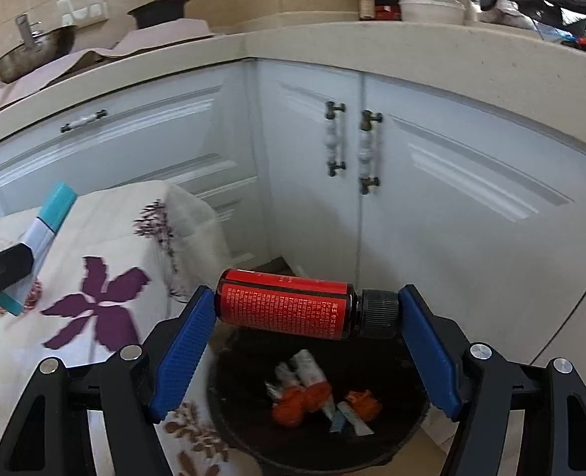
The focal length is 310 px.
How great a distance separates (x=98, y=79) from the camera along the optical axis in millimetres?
496

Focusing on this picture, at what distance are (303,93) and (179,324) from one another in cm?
51.4

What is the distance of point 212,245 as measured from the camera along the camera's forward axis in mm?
523

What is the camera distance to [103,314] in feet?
0.71

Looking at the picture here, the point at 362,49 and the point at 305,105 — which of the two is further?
the point at 305,105

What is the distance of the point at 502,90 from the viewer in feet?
0.57

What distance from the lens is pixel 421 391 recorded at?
320 millimetres

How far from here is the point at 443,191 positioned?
31.5cm

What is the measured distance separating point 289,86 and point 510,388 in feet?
1.97

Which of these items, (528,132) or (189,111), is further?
(189,111)

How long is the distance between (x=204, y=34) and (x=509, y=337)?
2.925ft

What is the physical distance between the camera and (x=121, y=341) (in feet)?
0.65

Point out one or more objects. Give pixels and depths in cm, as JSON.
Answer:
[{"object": "beige countertop", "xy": [406, 39], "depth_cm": 23.5}, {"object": "floral-print cloth", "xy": [106, 299], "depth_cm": 23.0}, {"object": "black screw cap", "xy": [379, 314], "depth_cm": 11.0}]

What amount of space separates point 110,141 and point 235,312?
0.67 metres

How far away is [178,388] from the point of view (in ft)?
0.26

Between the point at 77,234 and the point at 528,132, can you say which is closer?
the point at 528,132

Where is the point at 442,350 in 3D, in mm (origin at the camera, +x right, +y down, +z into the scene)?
(42, 33, 77)

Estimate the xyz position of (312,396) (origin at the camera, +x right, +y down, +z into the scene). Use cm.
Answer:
(2.7, 23.8, 41.6)
